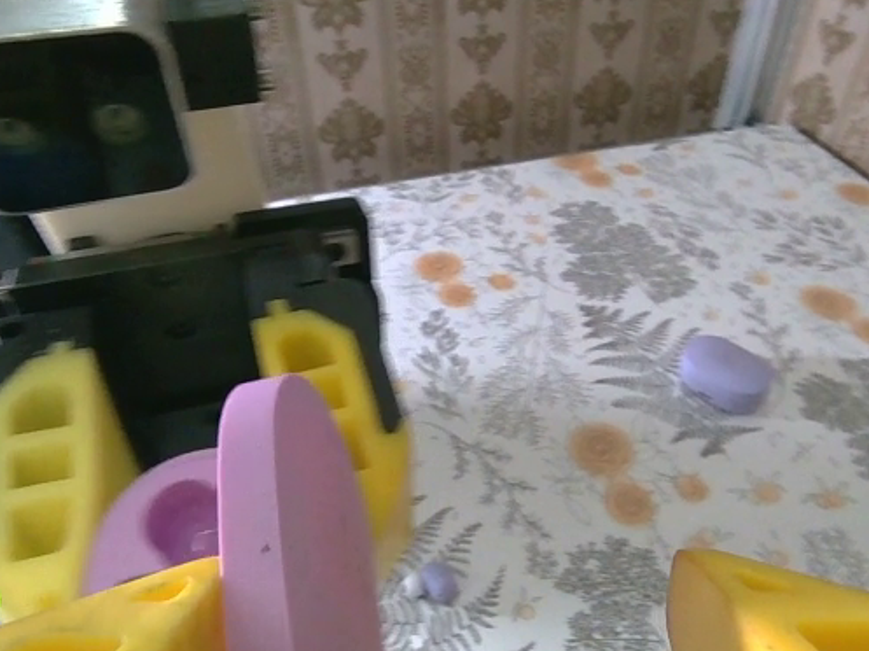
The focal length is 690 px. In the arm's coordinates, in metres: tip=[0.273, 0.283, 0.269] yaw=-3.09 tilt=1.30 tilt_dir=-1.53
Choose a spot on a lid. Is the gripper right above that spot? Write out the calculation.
Lid: pixel (301, 573)
Going straight down, the gripper lands: below the image
Error right in the image ≈ -0.021 m
Error up in the image ≈ 0.000 m
Image right, in the arm's axes = (cos(yaw), sin(yaw)) = (cos(-3.09), sin(-3.09)) = (-0.999, -0.052)
Image up, in the arm's axes = (-sin(yaw), cos(yaw)) = (0.052, -0.999)
Move = error right * image right + error up * image up = -0.021 * (-0.999, -0.052) + 0.000 * (0.052, -0.999) = (0.021, 0.001) m
Target = tip + move = (0.273, 0.283) + (0.021, 0.001) = (0.294, 0.284) m
Length of the move = sqrt(0.021^2 + 0.001^2) = 0.021 m
Lined up (within 0.02 m)? 0.021 >= 0.02, so no
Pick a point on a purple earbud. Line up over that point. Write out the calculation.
Purple earbud: pixel (436, 580)
Going straight down, the gripper lands: below the image
Error right in the image ≈ -0.009 m
Error up in the image ≈ 0.135 m
Image right, in the arm's axes = (cos(yaw), sin(yaw)) = (cos(-3.09), sin(-3.09)) = (-0.999, -0.052)
Image up, in the arm's axes = (-sin(yaw), cos(yaw)) = (0.052, -0.999)
Move = error right * image right + error up * image up = -0.009 * (-0.999, -0.052) + 0.135 * (0.052, -0.999) = (0.016, -0.134) m
Target = tip + move = (0.273, 0.283) + (0.016, -0.134) = (0.289, 0.149) m
Length of the move = sqrt(0.016^2 + (-0.134)^2) = 0.135 m
Already lined up (within 0.02 m)? 0.135 >= 0.02, so no
